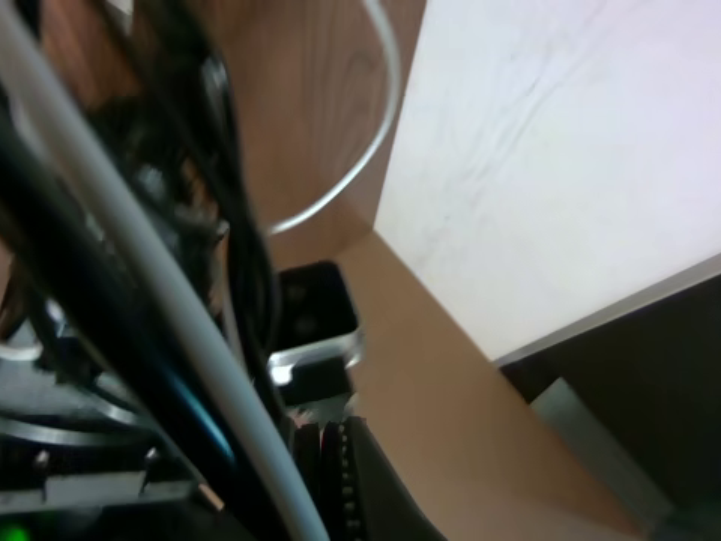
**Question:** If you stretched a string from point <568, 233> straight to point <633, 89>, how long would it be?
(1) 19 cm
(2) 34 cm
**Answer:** 1

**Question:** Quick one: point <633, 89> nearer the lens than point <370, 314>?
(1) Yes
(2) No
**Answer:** 1

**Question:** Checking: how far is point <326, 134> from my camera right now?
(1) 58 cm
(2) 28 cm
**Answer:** 1

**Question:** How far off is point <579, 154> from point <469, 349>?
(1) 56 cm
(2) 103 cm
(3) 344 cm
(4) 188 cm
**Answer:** 1

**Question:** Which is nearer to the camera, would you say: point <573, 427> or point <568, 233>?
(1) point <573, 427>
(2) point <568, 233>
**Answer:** 2

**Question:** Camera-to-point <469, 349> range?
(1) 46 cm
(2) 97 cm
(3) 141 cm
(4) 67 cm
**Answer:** 2

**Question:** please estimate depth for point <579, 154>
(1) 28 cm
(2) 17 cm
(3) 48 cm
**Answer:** 3

